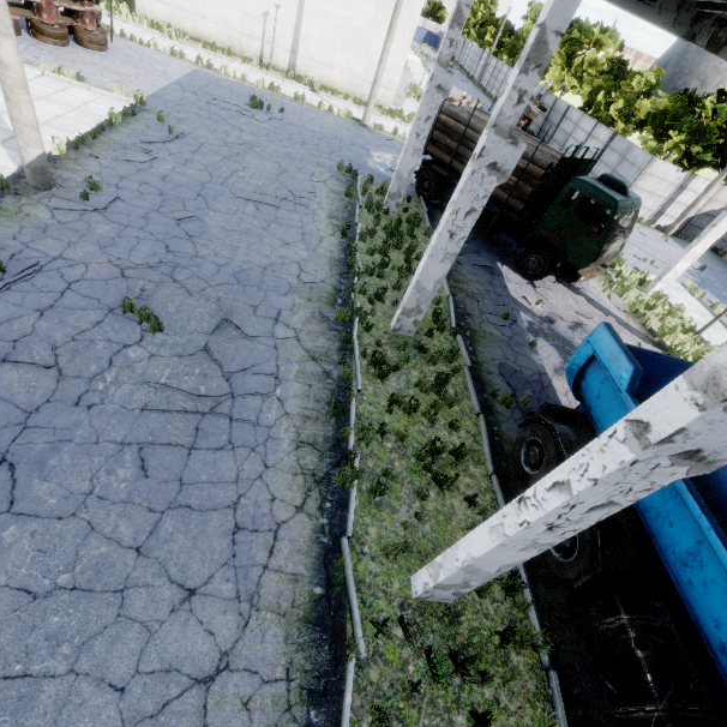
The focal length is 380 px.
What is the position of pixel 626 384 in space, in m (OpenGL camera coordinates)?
(4.00, -0.32, -5.85)

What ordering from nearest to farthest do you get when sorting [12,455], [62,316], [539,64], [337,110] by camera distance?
[12,455] < [539,64] < [62,316] < [337,110]

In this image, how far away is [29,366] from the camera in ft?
20.8

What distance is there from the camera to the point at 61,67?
14.7 m

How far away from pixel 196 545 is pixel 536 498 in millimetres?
4479

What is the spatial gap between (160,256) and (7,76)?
434 centimetres

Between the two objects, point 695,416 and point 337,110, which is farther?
point 337,110

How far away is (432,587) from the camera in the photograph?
17.5 feet

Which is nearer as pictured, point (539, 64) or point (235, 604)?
point (235, 604)

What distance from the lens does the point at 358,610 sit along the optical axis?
5.33m

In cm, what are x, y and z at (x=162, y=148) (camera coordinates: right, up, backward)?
(-681, 731, -1283)

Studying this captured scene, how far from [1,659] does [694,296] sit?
26.7 m

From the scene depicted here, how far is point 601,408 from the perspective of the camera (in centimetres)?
646

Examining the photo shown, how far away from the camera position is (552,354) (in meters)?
11.6

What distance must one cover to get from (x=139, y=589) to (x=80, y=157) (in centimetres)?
1194

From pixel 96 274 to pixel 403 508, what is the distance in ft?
25.9

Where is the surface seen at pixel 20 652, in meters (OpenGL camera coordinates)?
(-3.69, -3.10, -4.19)

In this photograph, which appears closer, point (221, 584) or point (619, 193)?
point (221, 584)

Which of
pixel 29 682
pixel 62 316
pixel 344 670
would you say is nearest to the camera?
pixel 29 682

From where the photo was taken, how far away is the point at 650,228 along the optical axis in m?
27.1

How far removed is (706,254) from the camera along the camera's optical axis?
2685cm

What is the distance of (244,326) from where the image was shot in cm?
834

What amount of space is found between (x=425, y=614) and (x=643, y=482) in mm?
3938
